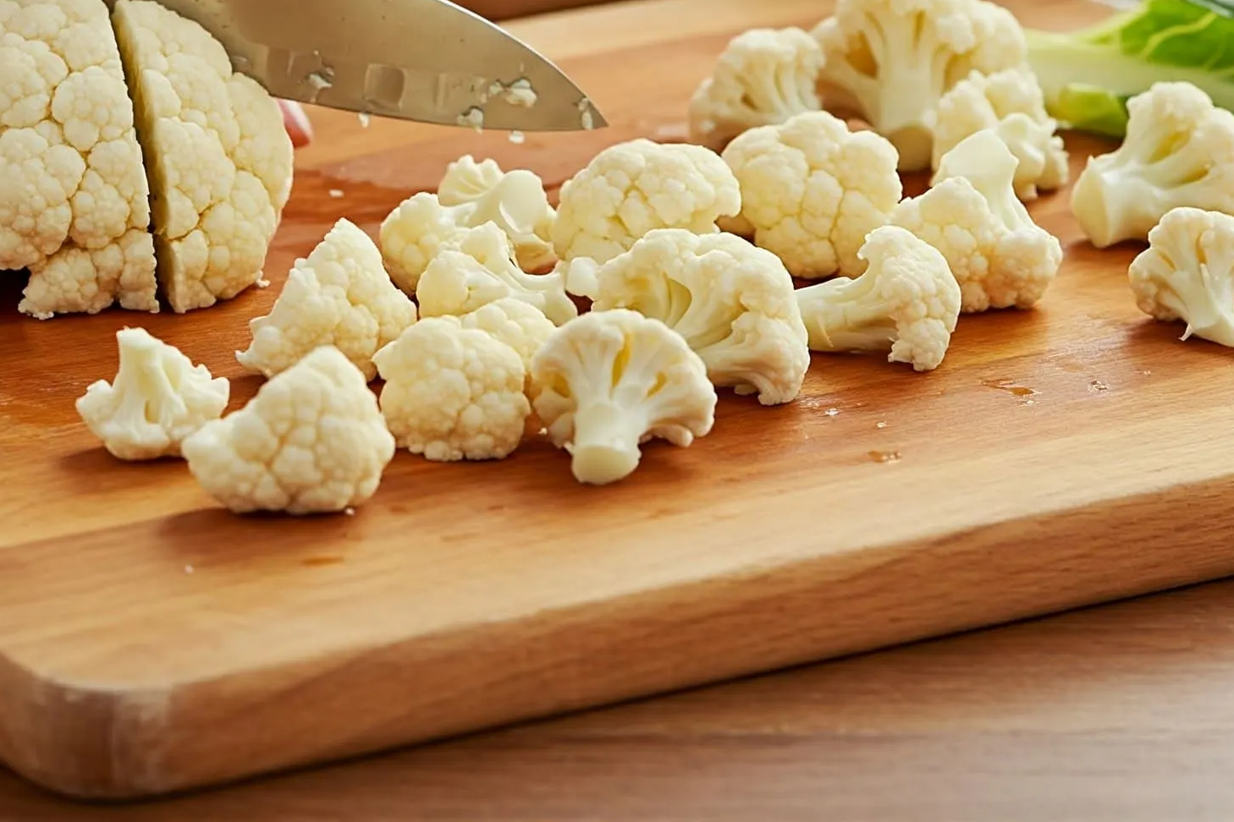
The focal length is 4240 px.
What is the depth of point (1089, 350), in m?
1.084
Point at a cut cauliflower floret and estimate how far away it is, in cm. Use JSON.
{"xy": [203, 156], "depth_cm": 110.5}
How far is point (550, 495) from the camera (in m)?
1.001
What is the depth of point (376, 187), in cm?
118.3
